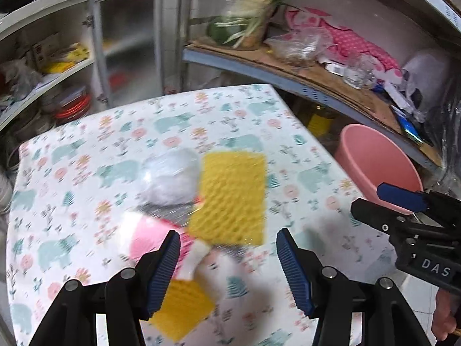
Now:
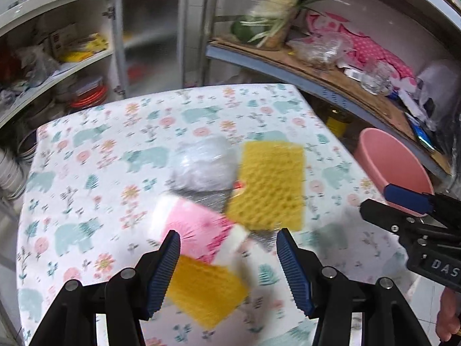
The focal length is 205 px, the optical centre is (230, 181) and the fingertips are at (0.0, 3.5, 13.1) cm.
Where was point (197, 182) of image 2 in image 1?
[162, 197]
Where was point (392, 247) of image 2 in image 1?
[375, 250]
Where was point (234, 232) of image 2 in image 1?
[196, 247]
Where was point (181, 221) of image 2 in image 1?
[144, 237]
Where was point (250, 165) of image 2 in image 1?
[210, 178]
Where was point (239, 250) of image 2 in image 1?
[204, 264]
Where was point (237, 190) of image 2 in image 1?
[196, 205]
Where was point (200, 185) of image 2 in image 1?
[165, 200]
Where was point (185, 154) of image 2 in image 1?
[148, 169]
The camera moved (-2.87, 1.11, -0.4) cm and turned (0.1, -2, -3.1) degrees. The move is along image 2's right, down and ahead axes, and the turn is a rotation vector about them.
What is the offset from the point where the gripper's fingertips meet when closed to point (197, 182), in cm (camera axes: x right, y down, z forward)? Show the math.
Same point in image 1: (162, 197)
Lens distortion: too large to triangulate
Depth by eye ≈ 19.3 cm
Right of the camera = (x − centre x) × depth / focal length = (197 − 230) × 19.3 / 205 = -3.1 cm
Down from the camera = (y − centre y) × depth / focal length = (182 − 181) × 19.3 / 205 = 0.1 cm
From the fingertips = (right, down, depth) − fingertips = (-3.1, 0.1, 19.3) − (0.0, 3.5, 13.1) = (-3.1, -3.4, 6.2) cm
Between the fingers? no
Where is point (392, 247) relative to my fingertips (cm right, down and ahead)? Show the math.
Same point in image 1: (375, 250)
Lens distortion: large, but it has little effect on this depth
Corrected for the turn = (375, 250) rotated by (-0.1, 2, 3.1) degrees = (382, 260)
Shift in y = 260 − 247 = 13 px
Pixels from centre = 260 − 181 = 79 px
Depth = (focal length × move down − pixels from centre × move ahead) / shift = (205 × 1.11 − 79 × (-0.4)) / 13 = (227.55 − (-31.6)) / 13 = 259.15 / 13 = 19.9 cm
Right of the camera ≈ 21.6 cm
Down from the camera ≈ 8.8 cm
From the fingertips = (right, down, depth) − fingertips = (21.6, 8.8, 19.9) − (0.0, 3.5, 13.1) = (21.6, 5.3, 6.8) cm
Between the fingers? no
